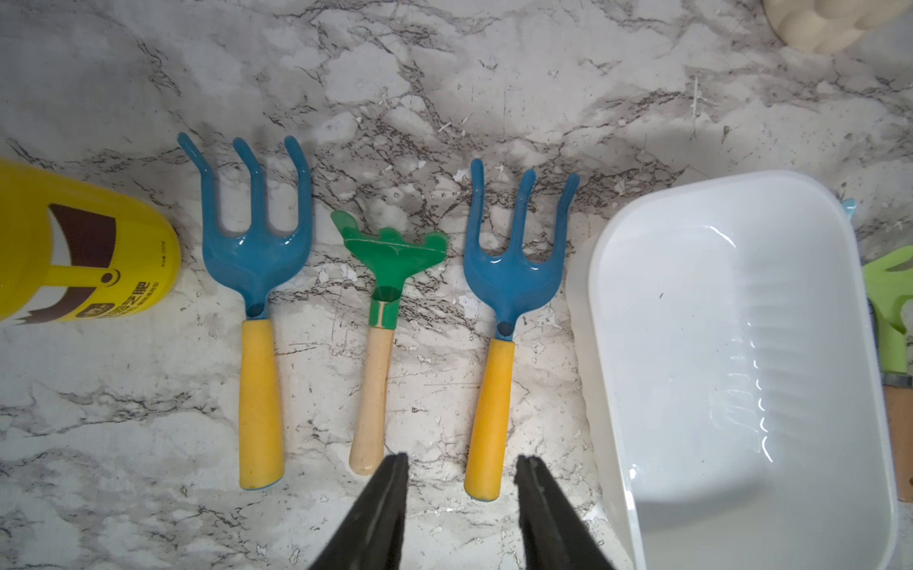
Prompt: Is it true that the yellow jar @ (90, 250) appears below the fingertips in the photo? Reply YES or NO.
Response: NO.

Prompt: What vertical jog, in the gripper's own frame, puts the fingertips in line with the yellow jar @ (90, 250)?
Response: Up by 0.033 m.

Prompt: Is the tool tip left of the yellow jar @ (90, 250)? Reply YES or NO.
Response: NO.

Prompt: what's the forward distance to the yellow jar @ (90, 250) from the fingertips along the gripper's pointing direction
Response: Approximately 0.086 m.

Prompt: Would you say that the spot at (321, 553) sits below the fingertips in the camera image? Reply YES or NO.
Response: YES.

